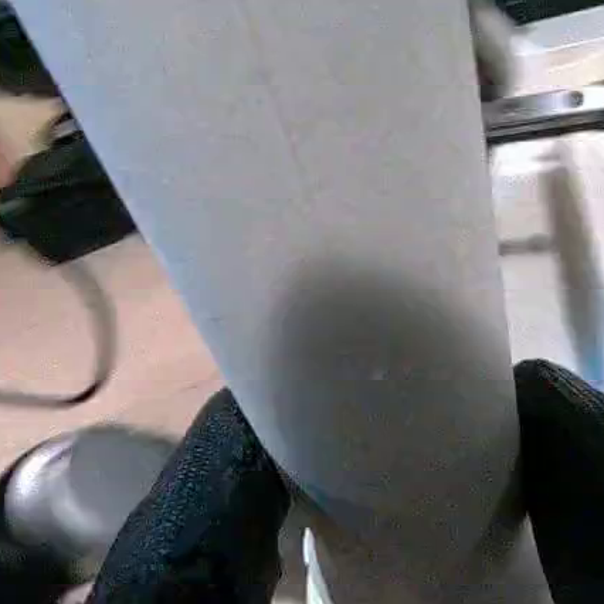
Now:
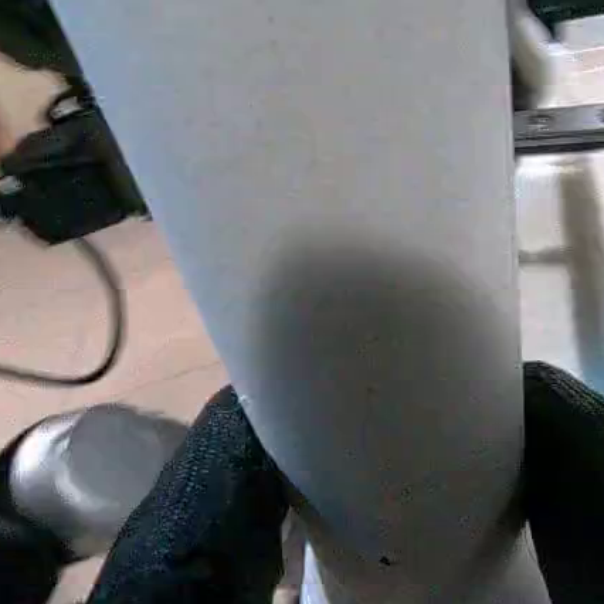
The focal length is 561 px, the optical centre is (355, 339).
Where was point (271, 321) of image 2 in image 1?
moved
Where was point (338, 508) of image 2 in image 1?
on the gripper
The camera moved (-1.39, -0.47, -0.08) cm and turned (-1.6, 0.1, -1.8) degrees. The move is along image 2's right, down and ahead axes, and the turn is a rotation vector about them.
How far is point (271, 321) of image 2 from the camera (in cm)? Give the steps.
In image 1: it moved, so can't triangulate
Depth by eye ~ 6.5 cm
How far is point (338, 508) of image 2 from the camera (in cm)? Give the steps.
In image 1: it moves with the camera, so can't triangulate
Depth by eye ~ 8.3 cm
